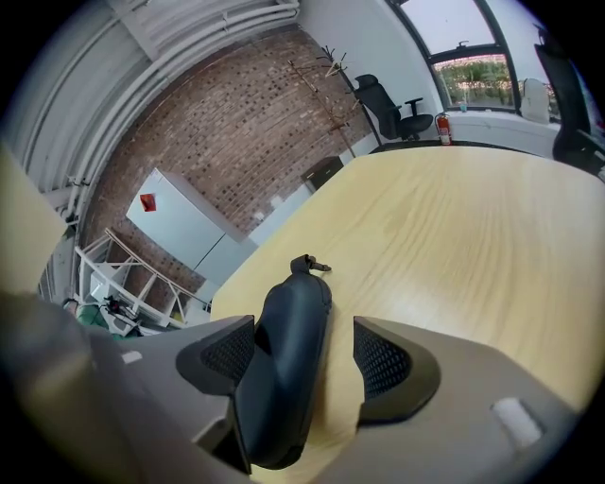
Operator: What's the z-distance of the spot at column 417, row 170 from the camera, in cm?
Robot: 20 cm.
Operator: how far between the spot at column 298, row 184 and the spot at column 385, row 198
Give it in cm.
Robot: 183 cm.
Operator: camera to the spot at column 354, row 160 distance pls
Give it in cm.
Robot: 39 cm.
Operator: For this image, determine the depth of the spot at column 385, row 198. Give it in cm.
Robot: 20 cm.
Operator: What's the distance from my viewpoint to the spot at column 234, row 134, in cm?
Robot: 133 cm.
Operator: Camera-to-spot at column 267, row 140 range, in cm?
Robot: 148 cm.
